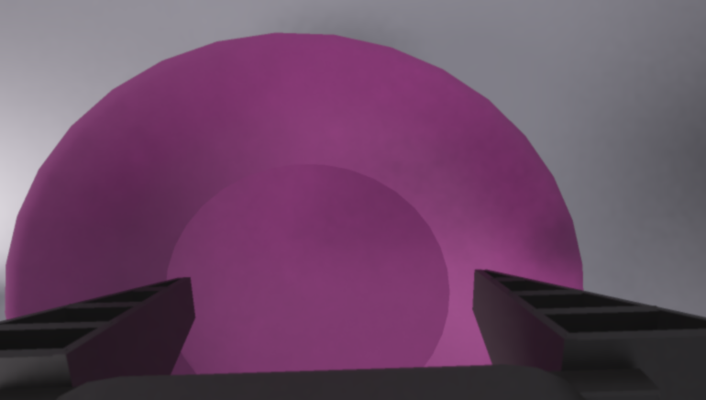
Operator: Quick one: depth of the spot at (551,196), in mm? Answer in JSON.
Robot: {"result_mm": 123}
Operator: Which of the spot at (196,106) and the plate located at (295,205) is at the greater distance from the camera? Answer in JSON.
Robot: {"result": "plate located at (295,205)"}
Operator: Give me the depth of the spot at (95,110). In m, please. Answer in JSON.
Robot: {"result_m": 0.113}
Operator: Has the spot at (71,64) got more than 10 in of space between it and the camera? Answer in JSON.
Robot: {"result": false}
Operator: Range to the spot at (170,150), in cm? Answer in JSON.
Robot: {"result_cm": 12.6}
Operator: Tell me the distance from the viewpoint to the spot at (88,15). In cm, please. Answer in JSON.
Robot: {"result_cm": 12.8}
